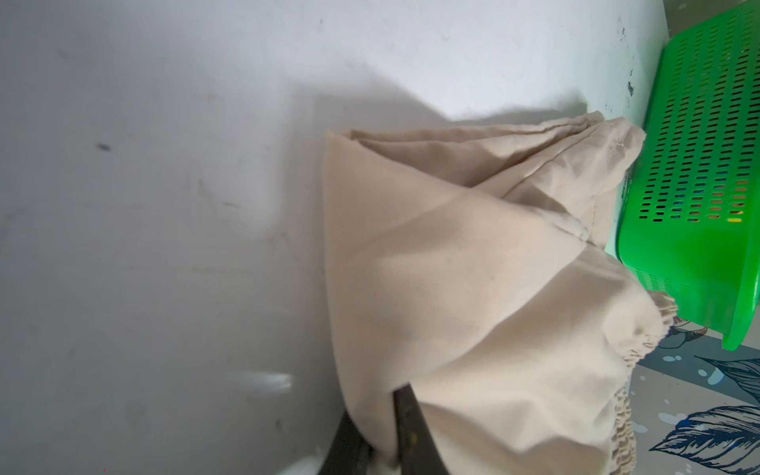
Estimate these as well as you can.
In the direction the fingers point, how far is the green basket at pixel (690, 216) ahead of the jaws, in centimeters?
17.3 cm
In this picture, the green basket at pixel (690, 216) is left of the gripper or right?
right
